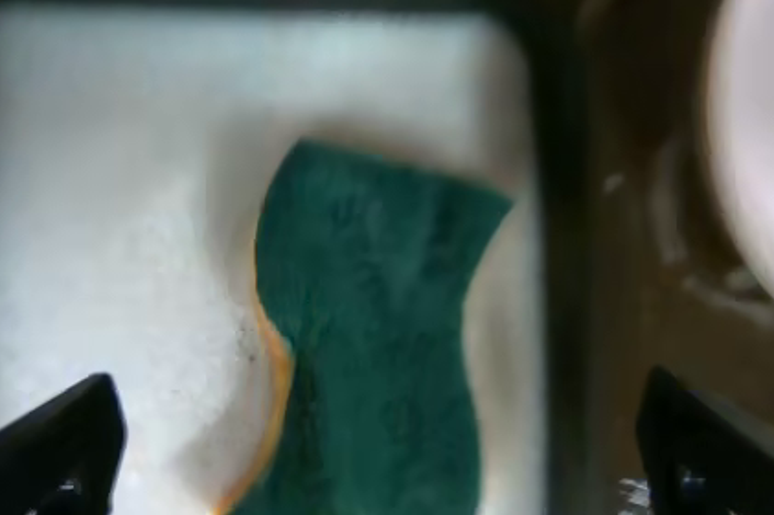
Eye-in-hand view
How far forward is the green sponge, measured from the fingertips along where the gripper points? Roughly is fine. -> 8 centimeters.
